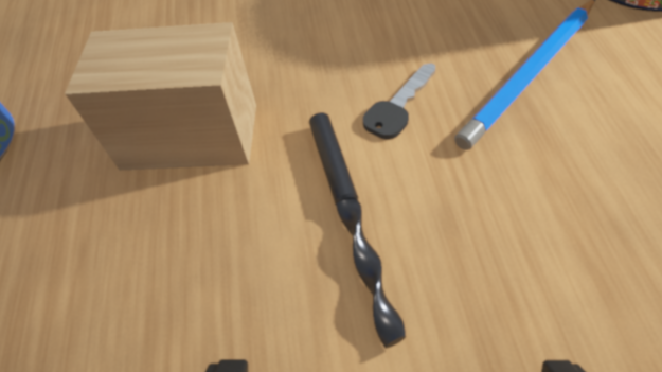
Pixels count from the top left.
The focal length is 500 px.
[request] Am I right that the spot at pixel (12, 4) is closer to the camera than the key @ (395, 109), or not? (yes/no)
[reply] no
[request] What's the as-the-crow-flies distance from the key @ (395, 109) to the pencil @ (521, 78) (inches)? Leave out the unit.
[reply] 2.3
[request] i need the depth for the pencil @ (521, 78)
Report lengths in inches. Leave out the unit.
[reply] 9.0
